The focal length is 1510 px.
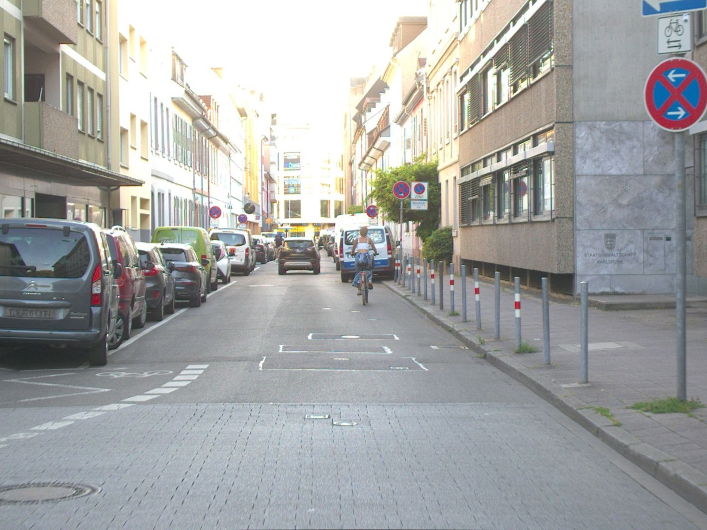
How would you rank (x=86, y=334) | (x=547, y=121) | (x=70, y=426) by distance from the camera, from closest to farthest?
1. (x=70, y=426)
2. (x=86, y=334)
3. (x=547, y=121)

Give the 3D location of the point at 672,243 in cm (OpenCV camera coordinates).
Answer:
(644, -44, 3056)

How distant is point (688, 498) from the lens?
9029 mm

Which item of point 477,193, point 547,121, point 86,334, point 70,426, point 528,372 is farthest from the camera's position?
point 477,193

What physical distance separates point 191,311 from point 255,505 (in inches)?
884

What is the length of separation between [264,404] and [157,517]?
5.91m

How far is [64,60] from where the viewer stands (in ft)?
129

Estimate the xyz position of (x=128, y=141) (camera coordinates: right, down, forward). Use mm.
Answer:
(-7175, -3921, 48250)

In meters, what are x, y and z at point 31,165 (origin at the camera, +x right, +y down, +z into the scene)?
(-7.14, -2.19, 33.51)

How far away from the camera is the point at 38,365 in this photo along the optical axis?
19.0 meters

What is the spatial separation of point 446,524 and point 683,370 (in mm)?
8321

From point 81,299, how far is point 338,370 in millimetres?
3225

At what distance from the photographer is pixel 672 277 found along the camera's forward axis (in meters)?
30.6

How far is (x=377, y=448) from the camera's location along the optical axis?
36.3 ft

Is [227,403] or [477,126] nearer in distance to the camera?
[227,403]

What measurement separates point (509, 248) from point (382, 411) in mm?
28122

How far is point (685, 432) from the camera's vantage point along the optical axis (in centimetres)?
1142

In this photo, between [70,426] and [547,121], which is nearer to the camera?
[70,426]

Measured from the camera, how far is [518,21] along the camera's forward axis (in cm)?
3914

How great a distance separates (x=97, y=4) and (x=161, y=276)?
57.8ft

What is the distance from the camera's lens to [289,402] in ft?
46.8

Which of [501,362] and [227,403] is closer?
[227,403]

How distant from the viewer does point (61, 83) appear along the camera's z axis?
129 ft
